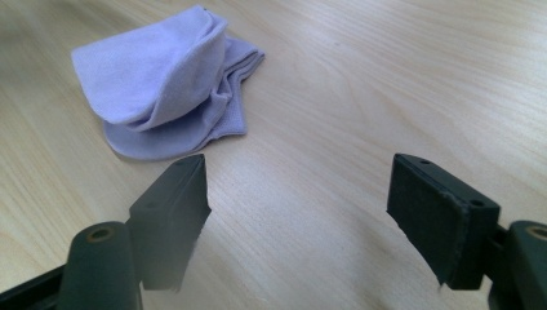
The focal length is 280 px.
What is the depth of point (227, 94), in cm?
14.7
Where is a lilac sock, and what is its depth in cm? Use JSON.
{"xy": [181, 60], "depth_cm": 12.0}
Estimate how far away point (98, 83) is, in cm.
14.4
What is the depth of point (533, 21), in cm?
19.1
